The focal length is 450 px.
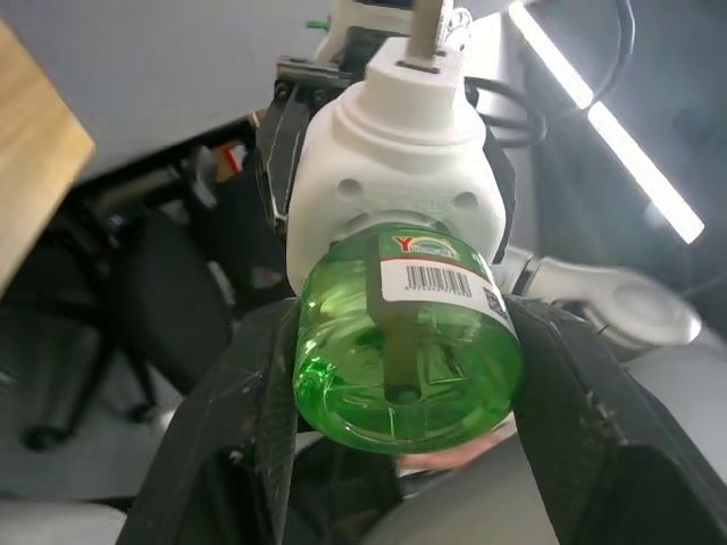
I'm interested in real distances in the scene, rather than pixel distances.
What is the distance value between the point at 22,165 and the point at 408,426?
0.44 meters

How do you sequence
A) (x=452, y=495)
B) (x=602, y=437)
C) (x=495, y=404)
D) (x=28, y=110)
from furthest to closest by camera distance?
(x=28, y=110) → (x=452, y=495) → (x=495, y=404) → (x=602, y=437)

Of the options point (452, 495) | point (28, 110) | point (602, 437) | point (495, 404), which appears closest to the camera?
point (602, 437)

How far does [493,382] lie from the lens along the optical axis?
3.16 inches

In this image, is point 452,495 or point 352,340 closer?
point 352,340

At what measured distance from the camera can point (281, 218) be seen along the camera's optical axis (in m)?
0.12

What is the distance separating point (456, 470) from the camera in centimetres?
24.3

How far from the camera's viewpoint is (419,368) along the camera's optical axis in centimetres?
7.8

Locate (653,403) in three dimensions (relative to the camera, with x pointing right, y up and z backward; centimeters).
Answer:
(4.2, -1.9, -6.3)

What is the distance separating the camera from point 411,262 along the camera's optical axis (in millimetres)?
81

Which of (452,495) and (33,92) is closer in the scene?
(452,495)

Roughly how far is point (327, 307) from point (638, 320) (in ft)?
0.94

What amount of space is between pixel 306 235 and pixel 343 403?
0.04 m

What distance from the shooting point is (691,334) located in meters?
0.29

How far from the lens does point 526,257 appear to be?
347mm

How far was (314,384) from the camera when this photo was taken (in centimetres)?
8.1

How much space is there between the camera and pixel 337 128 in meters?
0.10

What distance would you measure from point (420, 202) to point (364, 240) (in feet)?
0.06

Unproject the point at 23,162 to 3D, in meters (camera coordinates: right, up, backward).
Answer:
(-0.290, 0.092, -0.385)

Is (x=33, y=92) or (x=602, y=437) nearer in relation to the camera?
(x=602, y=437)

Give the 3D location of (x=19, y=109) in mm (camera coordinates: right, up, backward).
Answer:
(-311, 146, -409)

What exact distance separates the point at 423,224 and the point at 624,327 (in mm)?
249

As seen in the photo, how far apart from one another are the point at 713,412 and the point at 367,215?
254mm
